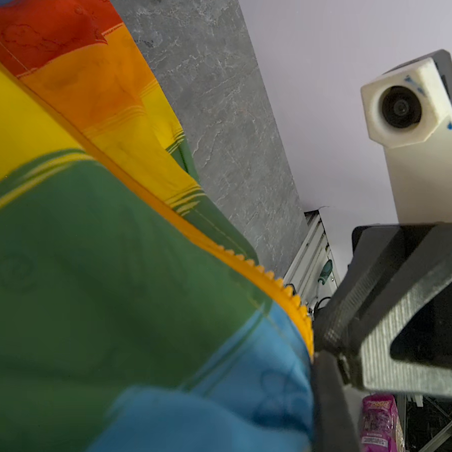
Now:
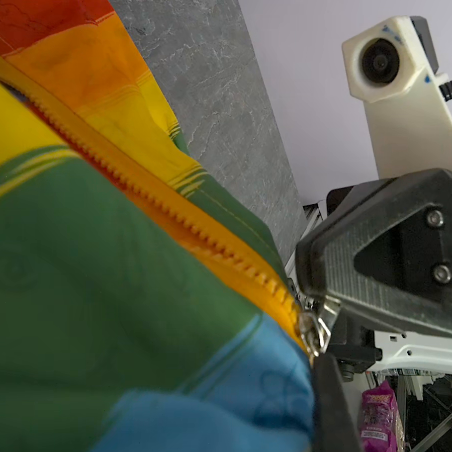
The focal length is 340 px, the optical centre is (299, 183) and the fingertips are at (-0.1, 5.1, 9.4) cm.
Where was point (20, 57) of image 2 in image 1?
[33, 77]
